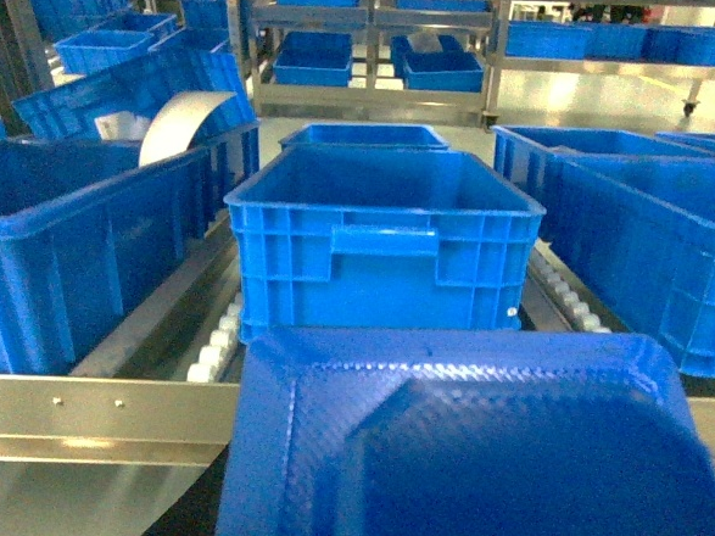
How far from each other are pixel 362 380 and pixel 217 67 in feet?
3.522

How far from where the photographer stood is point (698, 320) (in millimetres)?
470

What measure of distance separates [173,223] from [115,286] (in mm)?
194

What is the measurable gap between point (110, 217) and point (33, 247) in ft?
0.370

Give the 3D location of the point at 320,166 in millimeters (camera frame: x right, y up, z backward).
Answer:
(-62, 174, -852)

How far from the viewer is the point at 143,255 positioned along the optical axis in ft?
2.099

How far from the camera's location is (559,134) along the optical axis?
1.200 metres

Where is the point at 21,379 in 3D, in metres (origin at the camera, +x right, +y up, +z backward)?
(-0.292, -0.097, -0.437)

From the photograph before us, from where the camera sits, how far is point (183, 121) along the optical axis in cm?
78.6

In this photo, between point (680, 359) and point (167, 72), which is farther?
point (167, 72)

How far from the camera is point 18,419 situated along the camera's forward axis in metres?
0.456

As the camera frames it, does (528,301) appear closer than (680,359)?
No

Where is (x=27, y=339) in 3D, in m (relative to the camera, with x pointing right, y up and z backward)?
(-0.297, -0.065, -0.452)

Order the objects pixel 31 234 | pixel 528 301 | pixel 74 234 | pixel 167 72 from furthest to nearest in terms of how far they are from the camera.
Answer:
pixel 167 72 → pixel 528 301 → pixel 74 234 → pixel 31 234

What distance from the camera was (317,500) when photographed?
0.085 m

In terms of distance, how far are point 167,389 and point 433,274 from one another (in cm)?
26.9

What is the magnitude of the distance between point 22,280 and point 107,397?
0.406 feet

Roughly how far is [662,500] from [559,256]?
795 millimetres

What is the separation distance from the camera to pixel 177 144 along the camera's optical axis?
772 mm

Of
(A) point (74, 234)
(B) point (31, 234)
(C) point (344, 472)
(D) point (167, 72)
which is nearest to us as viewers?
(C) point (344, 472)

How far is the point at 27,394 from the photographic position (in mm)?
443

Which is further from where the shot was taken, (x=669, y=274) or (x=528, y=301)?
(x=528, y=301)

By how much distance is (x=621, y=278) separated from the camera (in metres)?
0.605
